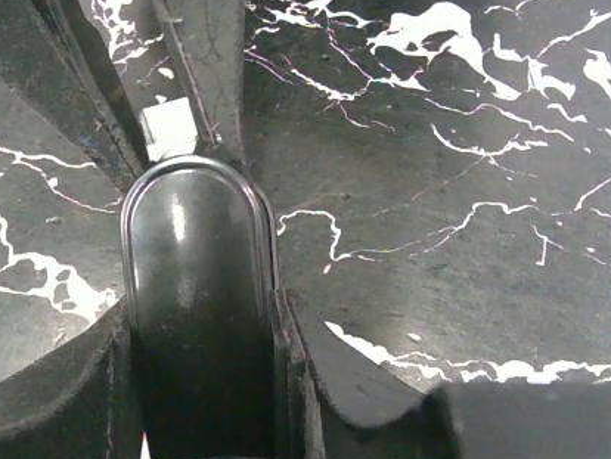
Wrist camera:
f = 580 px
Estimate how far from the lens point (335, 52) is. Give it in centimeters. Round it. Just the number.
23
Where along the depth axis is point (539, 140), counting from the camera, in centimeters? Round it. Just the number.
22
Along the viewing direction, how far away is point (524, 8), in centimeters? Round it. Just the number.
23
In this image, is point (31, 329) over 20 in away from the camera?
no
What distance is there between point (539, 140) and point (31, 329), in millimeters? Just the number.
196
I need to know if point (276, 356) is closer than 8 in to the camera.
yes
